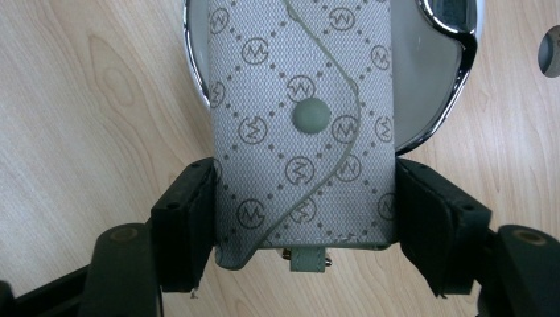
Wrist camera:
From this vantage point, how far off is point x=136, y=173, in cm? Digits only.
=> 19.2
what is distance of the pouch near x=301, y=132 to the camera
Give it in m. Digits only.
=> 0.077
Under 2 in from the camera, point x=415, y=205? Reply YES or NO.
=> NO
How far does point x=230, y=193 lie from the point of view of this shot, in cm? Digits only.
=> 7.7
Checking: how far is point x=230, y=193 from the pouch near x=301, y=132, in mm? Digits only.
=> 25
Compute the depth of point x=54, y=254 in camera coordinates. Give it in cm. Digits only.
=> 18.6
